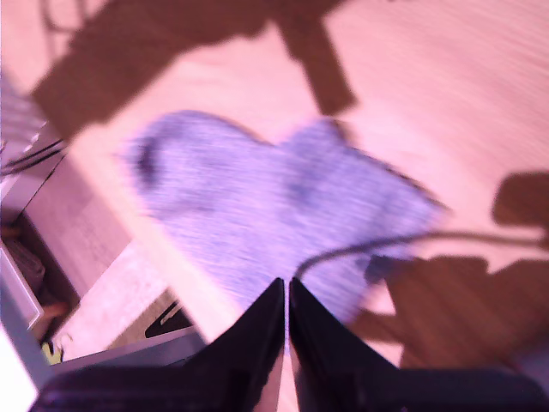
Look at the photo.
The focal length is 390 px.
Say the depth of point 9,265. Tell me briefly. Close to 1246 mm.
camera to point 456,92 longer than camera to point 256,315? yep
I need to know which of point 145,205 and point 493,301 is farther from the camera. Tell me briefly. Point 145,205.
If I'm looking through this camera, how far away is point 334,253? Answer in a sentence. The depth is 200 mm.
How far does point 256,315 sit from point 9,265? Answer in a sentence. I get 1441 mm.
Check whether the distance from the camera to point 124,215 exceeds 140 mm. yep
Find the distance between point 456,92 and point 334,253. Tell me briefly. Estimated: 101 mm.
